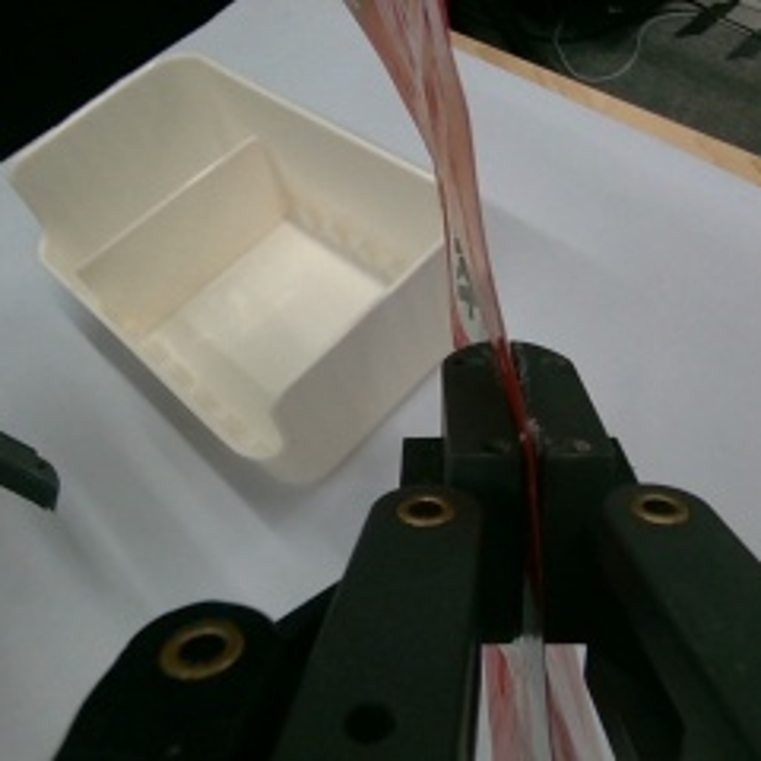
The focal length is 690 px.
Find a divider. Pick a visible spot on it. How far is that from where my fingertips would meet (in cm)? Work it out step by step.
Where the fingertips would meet: at (516, 420), depth ≈ 11.2 cm
Divider: at (179, 217), depth ≈ 38.0 cm
Ahead = object depth − fingertip depth = 38.0 − 11.2 = 26.8 cm
Right of the fingertips ≈ -16.5 cm
Down from the fingertips ≈ -9.7 cm
Distance = √(ahead² + right² + down²) = √(26.8² + (-16.5)² + (-9.7)²) = 32.9 cm
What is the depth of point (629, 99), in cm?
144.8
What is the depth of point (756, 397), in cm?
32.6
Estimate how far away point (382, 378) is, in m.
0.318
